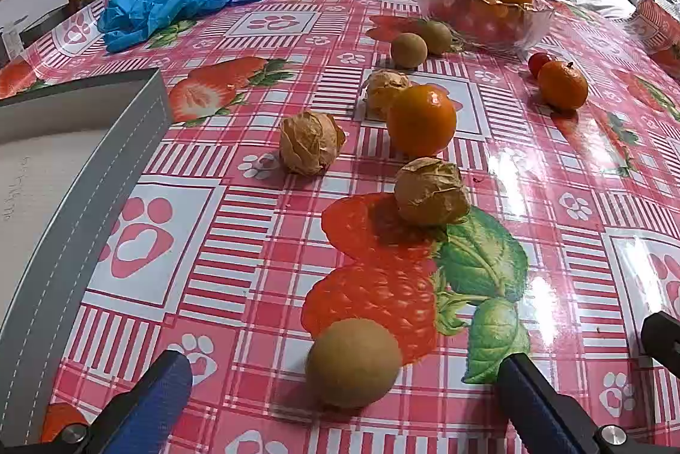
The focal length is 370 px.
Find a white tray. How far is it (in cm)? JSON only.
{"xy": [59, 223], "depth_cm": 10.7}
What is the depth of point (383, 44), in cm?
25.9
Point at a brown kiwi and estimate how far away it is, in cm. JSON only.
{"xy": [354, 363], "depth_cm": 9.5}
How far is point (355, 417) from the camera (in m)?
0.106
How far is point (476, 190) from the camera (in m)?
0.163
